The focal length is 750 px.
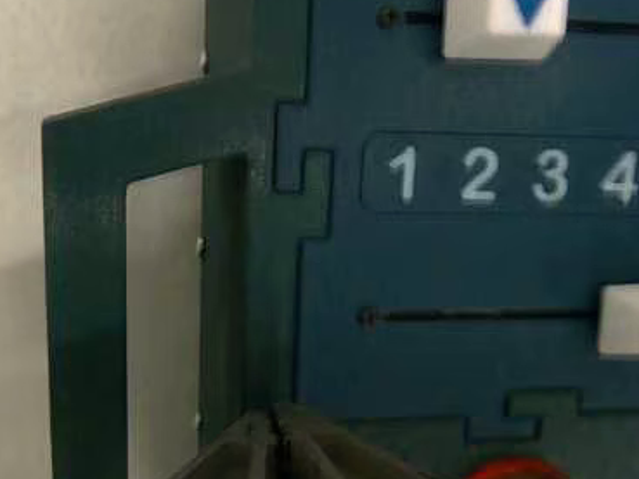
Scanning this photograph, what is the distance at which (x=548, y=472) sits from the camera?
6.18 inches

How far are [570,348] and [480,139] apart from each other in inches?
1.85

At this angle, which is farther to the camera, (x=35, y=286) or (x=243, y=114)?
(x=35, y=286)

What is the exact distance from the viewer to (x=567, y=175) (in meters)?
0.154

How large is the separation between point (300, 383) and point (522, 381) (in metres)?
0.046

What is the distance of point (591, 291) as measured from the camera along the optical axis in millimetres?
158

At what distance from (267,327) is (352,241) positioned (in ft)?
0.075

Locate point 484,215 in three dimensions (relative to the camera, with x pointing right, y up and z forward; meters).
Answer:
(0.031, 0.004, 0.150)

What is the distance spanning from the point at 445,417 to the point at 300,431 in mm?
44

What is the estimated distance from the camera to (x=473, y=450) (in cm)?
15.6

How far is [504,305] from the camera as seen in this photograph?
0.504ft

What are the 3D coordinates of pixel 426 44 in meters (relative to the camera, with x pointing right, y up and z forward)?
(0.019, 0.035, 0.144)

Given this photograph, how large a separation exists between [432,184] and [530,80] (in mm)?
27

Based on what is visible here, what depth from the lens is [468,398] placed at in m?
0.154

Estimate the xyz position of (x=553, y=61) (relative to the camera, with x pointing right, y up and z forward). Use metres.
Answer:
(0.043, 0.033, 0.151)

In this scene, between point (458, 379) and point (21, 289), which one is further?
point (21, 289)

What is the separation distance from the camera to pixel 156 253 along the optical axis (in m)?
0.221

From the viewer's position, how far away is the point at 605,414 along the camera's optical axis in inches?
6.40

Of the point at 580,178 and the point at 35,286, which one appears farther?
the point at 35,286

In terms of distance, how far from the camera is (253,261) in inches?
5.55

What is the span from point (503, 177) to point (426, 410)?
4.8 cm
